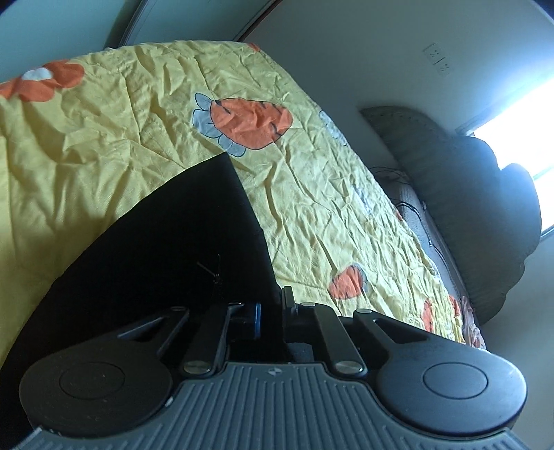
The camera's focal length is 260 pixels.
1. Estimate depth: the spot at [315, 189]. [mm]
379 mm
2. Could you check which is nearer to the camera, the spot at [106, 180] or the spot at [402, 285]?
The spot at [106, 180]
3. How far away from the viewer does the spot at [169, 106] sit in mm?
232 mm
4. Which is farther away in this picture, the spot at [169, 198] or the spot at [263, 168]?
The spot at [263, 168]
